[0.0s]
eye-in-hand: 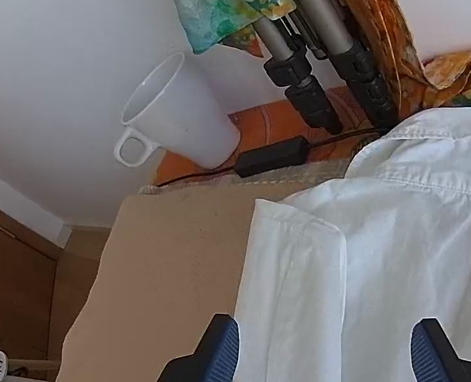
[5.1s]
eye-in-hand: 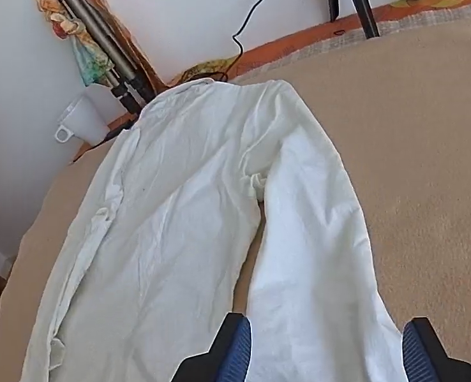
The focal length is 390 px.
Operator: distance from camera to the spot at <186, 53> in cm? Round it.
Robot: 65cm
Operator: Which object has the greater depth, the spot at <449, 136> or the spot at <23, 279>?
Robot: The spot at <23, 279>
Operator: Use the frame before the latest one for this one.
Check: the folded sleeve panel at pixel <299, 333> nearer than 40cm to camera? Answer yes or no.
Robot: Yes
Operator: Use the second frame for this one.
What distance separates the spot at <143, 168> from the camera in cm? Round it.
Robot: 52cm
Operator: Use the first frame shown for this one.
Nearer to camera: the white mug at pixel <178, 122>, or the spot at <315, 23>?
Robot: The spot at <315, 23>
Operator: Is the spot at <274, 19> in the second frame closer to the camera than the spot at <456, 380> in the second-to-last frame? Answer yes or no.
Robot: No
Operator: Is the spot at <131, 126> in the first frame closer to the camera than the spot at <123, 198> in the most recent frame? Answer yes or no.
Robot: Yes
